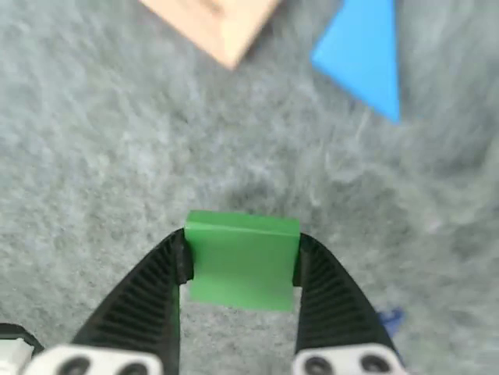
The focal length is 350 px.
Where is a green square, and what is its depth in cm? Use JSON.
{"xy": [243, 253], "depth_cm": 12.2}
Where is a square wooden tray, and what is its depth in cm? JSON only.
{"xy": [222, 27], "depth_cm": 10.2}
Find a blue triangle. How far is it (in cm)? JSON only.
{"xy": [355, 51], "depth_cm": 10.2}
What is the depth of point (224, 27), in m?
0.102
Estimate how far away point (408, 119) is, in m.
0.120
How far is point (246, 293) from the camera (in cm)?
13.1
